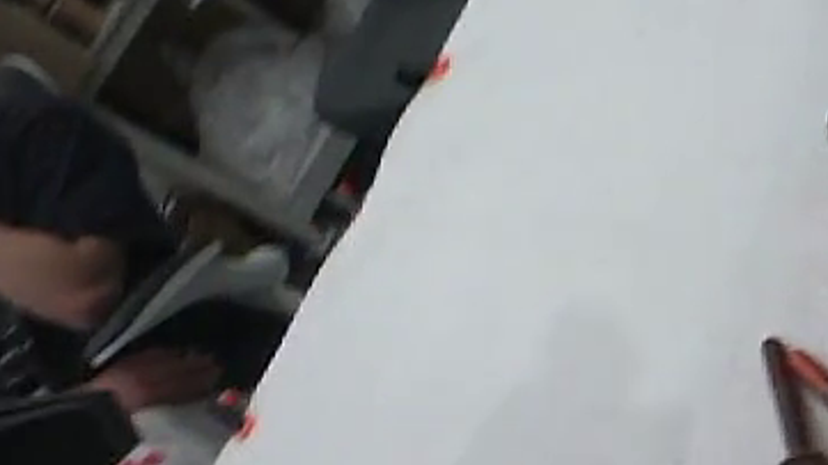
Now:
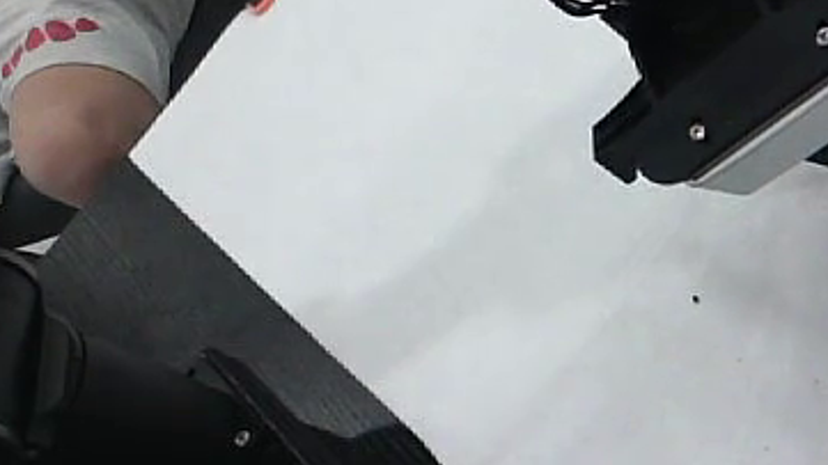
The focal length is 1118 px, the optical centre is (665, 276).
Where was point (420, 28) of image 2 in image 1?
[373, 428]
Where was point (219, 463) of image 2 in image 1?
out of view
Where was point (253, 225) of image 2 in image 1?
out of view
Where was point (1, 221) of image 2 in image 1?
out of view
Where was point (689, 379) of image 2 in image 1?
out of view
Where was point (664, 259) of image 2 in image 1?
out of view
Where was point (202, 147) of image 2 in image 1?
out of view
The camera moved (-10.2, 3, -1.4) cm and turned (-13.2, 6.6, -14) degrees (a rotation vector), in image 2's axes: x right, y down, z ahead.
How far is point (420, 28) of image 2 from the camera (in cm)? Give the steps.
Same point in image 1: (373, 428)
Lens distortion: small
Corrected for the turn = (373, 428) rotated by (13.2, -6.6, 14) degrees = (233, 78)
Parallax in x = 233 - 420 = -187 px
Pixels from centre = 233 - 665 = -432 px
Depth = (focal length * move right - pixels from centre * move ahead) / parallax = (1118 * (-10.2) - (-432) * (-1.4)) / (-187) = (-11403.6 - 604.8) / (-187) = -12008.4 / (-187) = 64.2 cm
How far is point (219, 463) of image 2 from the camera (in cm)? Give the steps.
Same point in image 1: out of view, so can't triangulate
Depth: about 52.8 cm
